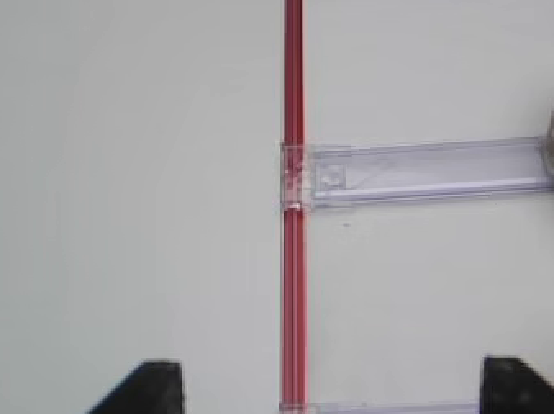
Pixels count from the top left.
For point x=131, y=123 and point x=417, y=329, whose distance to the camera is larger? point x=131, y=123
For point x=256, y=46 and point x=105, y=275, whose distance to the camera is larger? point x=256, y=46
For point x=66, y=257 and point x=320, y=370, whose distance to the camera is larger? point x=66, y=257
